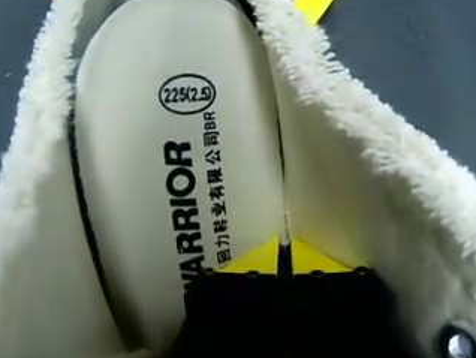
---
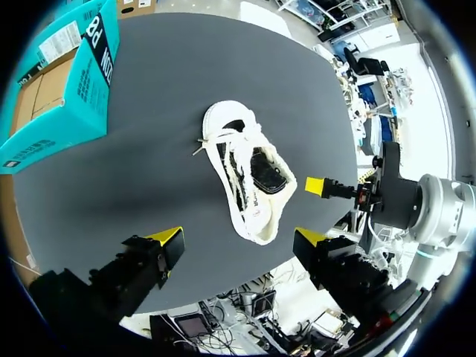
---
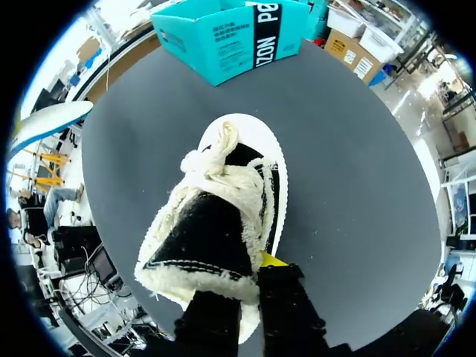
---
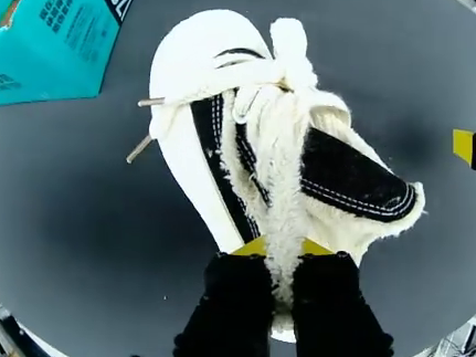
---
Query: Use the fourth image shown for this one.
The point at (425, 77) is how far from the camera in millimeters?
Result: Approximately 212 mm
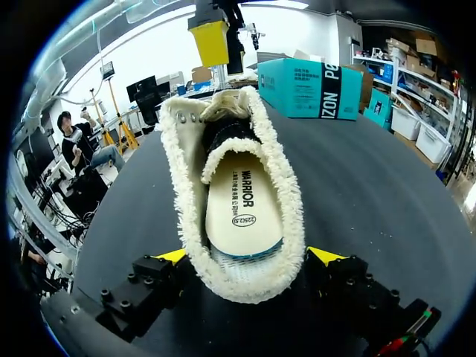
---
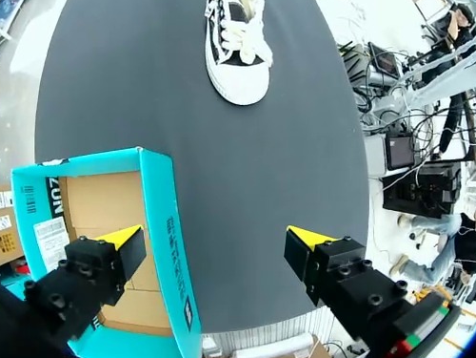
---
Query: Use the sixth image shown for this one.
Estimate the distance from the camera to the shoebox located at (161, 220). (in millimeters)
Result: Approximately 211 mm
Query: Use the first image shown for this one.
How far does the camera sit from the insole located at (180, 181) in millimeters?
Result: Approximately 83 mm
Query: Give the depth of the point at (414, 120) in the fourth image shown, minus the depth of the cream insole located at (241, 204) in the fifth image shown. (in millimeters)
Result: 109 mm
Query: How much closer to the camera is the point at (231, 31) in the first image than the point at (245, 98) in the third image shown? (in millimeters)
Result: 152 mm
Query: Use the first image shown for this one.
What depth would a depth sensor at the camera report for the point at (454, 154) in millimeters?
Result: Approximately 115 mm
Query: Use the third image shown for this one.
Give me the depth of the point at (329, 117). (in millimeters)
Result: Approximately 224 mm
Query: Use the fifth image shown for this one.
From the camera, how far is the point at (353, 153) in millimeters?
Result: Approximately 209 mm
